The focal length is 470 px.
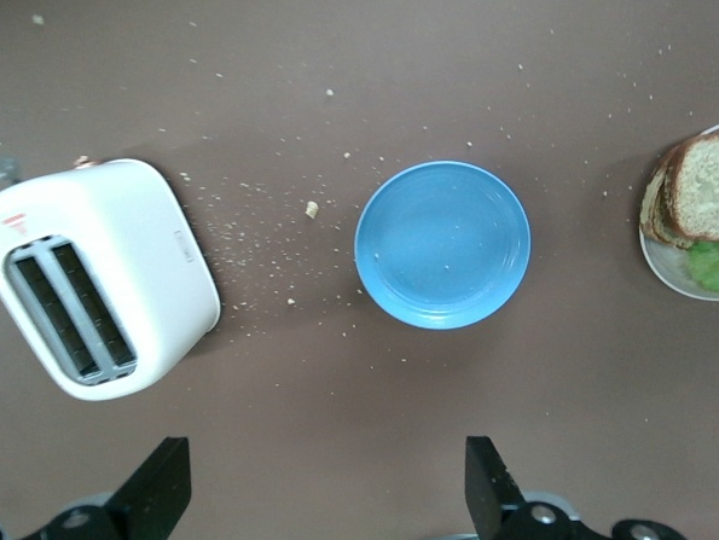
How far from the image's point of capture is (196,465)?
0.693 metres

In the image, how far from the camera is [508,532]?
9.8cm

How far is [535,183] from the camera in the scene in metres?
0.525

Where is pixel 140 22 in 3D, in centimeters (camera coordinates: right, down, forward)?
(-23.8, -27.0, 50.5)

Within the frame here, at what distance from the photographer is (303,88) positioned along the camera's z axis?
20.18 inches

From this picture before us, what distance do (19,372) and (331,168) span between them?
0.542 meters

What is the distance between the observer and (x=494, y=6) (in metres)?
0.473

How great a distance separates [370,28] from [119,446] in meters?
0.668

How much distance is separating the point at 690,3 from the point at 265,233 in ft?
1.654

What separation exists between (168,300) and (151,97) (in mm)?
237

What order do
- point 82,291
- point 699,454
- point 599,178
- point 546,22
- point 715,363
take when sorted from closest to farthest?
point 82,291 → point 546,22 → point 599,178 → point 715,363 → point 699,454

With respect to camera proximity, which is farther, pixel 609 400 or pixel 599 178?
pixel 609 400

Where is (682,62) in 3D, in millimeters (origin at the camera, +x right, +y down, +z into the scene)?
(330, -213, 475)

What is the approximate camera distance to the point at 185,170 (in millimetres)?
552

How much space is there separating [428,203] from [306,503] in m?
0.482

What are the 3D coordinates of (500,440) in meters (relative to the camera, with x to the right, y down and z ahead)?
(0.192, 0.232, 0.634)

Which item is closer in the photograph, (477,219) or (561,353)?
(477,219)

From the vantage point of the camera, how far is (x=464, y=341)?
0.592 meters

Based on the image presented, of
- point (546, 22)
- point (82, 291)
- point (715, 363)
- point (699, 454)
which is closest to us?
point (82, 291)

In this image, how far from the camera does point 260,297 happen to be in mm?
596

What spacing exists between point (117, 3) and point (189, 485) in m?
0.542

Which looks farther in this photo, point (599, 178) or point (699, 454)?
point (699, 454)

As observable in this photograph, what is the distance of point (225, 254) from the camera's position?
581mm
